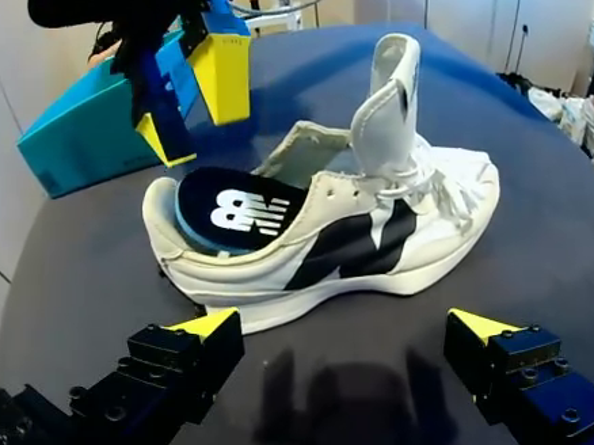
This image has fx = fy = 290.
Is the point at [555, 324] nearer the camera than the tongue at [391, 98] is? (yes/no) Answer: no
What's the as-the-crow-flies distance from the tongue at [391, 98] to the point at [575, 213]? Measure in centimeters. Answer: 29.6 cm
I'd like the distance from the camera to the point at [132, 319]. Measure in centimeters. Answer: 23.6 cm
